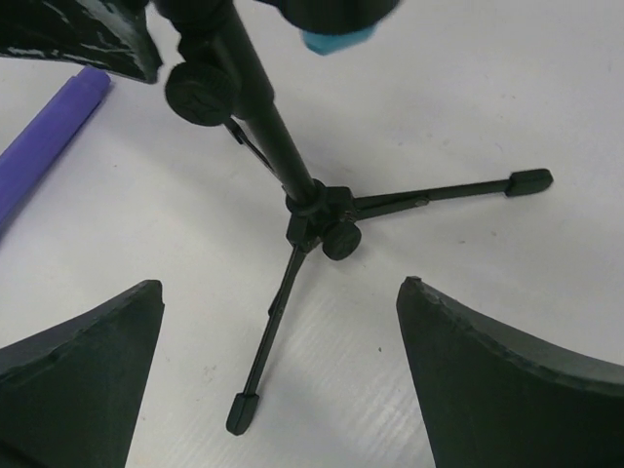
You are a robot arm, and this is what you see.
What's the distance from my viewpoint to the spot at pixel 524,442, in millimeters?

Its depth is about 76 millimeters.

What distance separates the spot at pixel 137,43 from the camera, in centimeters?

About 10 centimeters from the camera.

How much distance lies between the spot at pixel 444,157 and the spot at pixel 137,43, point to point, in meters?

That's roughly 0.21 meters.

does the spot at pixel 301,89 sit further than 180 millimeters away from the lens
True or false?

true

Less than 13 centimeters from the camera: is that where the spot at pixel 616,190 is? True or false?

false

